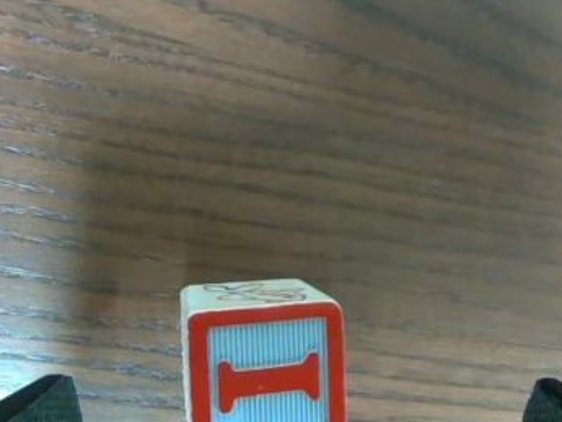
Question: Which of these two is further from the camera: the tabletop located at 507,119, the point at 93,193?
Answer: The tabletop located at 507,119.

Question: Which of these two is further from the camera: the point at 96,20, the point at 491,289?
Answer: The point at 491,289.

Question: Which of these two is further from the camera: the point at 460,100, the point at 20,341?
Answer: The point at 460,100.

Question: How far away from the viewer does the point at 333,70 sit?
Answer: 13.3 centimeters.

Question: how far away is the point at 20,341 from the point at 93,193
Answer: 3.6 centimeters.

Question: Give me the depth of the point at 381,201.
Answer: 13.6 centimeters.

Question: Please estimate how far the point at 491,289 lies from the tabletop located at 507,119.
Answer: 4.7 centimeters.

